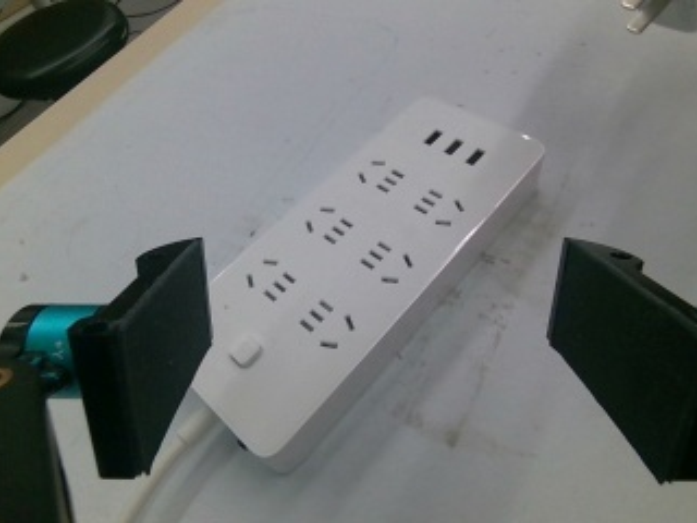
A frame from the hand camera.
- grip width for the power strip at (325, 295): 8.8 centimeters
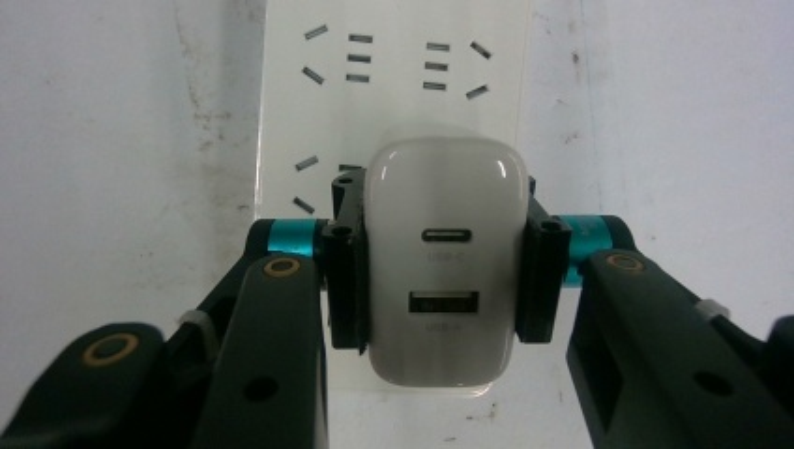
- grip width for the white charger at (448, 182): 3.3 centimeters
